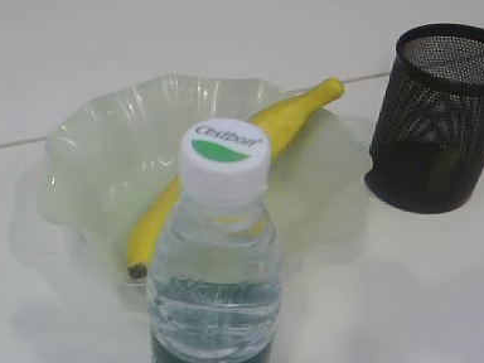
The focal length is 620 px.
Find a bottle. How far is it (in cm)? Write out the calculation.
Location: (213, 272)
Opposite edges: (148, 286), (280, 286)
Size in pixels = 280 − 148 = 132 px
Actual size ≈ 5.6 cm
Distance = focal length × actual size ÷ size in pixels = 620 × 5.6 ÷ 132 = 26.3 cm
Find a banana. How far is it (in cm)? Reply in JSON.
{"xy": [284, 119], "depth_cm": 43.1}
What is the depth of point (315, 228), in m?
0.409
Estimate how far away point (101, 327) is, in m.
0.383
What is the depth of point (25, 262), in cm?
42.1
